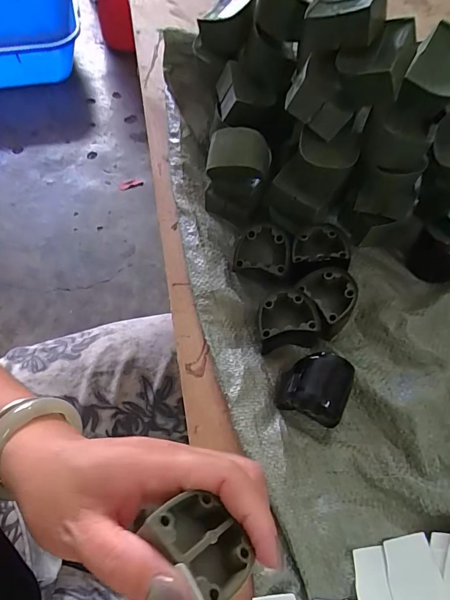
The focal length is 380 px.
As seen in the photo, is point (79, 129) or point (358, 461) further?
point (79, 129)

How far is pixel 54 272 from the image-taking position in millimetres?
1197

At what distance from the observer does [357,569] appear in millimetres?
222

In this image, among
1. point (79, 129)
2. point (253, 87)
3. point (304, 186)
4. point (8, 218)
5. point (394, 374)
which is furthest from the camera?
point (79, 129)

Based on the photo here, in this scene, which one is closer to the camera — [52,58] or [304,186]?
[304,186]

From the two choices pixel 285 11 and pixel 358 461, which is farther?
pixel 285 11

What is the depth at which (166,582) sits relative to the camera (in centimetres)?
12.6

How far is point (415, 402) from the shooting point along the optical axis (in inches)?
10.87

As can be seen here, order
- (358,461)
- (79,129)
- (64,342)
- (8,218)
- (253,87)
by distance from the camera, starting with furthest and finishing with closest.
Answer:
1. (79,129)
2. (8,218)
3. (64,342)
4. (253,87)
5. (358,461)

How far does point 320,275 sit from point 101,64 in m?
1.88

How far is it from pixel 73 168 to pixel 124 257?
0.46 metres

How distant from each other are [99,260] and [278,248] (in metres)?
1.02

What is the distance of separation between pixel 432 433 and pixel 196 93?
16.42 inches

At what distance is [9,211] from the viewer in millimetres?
1352

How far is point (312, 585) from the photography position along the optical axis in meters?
0.21

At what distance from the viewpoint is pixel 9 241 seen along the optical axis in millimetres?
1272

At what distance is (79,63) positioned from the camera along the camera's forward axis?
1818 mm

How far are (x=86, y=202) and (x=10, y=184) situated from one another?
13.54 inches

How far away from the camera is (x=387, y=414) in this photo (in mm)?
279

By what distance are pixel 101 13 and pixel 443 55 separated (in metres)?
2.09

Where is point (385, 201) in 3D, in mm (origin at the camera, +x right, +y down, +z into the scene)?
(134, -76, 360)

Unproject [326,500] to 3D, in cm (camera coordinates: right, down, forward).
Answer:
(7.1, 13.9, 24.7)

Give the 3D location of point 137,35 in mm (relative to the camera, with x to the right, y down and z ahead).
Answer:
(-117, -326, 571)
